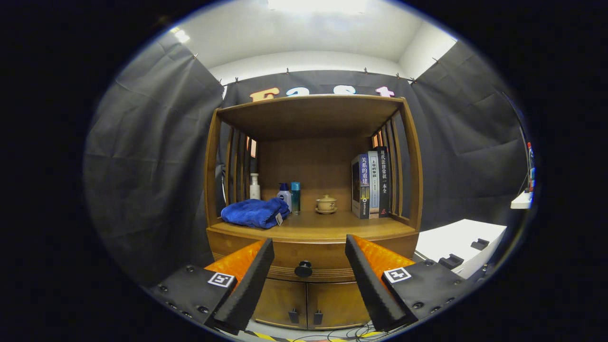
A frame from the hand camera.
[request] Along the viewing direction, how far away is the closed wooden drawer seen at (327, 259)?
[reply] approximately 311 mm
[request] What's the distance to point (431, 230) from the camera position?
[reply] approximately 544 mm
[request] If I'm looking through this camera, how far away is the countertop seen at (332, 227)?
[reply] approximately 422 mm
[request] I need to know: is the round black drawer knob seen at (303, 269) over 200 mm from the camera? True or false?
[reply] true
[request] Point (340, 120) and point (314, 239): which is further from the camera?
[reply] point (340, 120)
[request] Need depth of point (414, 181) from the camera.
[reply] approximately 329 mm
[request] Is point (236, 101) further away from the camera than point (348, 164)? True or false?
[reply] true
